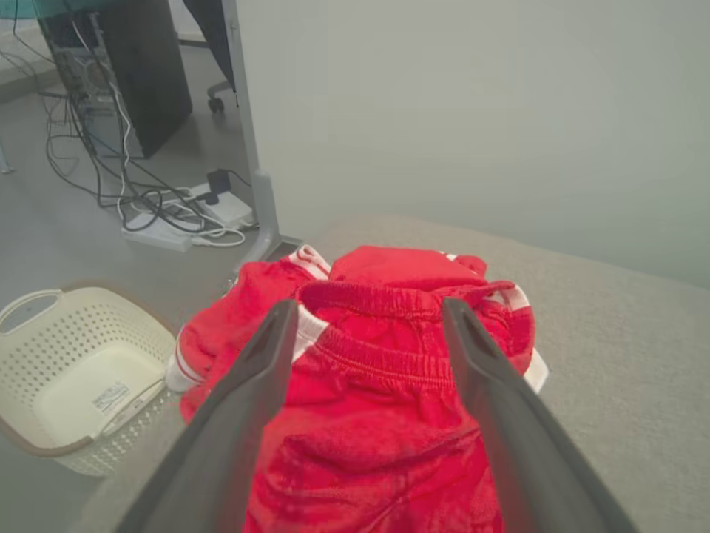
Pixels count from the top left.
How far into the scene is the basket at [86, 326], counting from the camera?
A: 636 mm B: 410 mm C: 989 mm
A
Give the 3D distance separating point [359, 169] and point [455, 434].
A: 876 mm B: 263 mm C: 587 mm D: 393 mm
C
Order point [455, 434] and point [637, 45] by distance to the camera: which is closest?
A: point [637, 45] B: point [455, 434]
B
